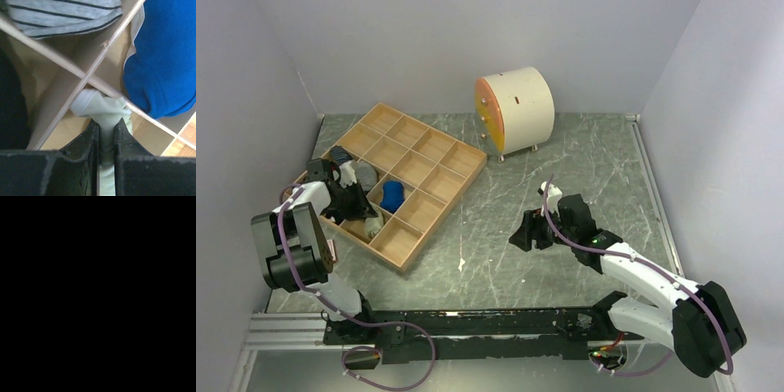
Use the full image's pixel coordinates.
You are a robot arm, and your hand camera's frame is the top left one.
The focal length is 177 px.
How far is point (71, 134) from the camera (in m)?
0.166
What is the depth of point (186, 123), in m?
0.163
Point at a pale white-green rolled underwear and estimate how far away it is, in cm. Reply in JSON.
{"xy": [102, 108], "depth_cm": 11.4}
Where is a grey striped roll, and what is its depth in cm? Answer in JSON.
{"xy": [63, 14], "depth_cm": 7.8}
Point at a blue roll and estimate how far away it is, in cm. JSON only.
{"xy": [165, 69], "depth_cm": 12.6}
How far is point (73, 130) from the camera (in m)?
0.165
